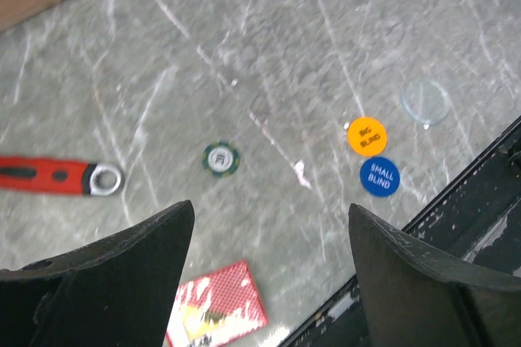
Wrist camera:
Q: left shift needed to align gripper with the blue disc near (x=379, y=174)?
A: no
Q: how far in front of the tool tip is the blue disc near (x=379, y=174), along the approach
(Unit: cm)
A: ~15.3 cm
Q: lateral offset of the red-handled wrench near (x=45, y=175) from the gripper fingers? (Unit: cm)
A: left by 22.5 cm
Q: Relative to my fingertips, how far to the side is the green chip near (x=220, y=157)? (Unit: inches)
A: left by 2.5 in
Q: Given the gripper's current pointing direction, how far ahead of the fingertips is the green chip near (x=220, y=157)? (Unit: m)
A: ~0.151 m
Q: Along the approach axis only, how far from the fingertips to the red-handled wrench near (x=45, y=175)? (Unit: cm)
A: ~10.6 cm
